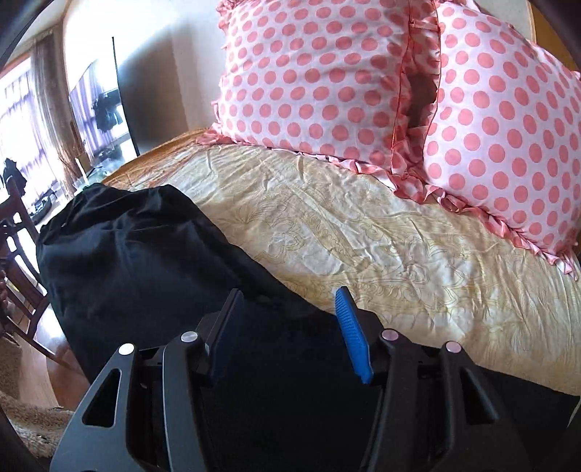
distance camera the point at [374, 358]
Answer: approximately 0.07 m
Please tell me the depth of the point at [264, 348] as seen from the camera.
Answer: approximately 0.16 m
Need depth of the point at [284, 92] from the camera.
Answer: approximately 0.36 m
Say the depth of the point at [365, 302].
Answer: approximately 0.20 m
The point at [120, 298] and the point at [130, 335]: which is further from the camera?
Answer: the point at [120, 298]
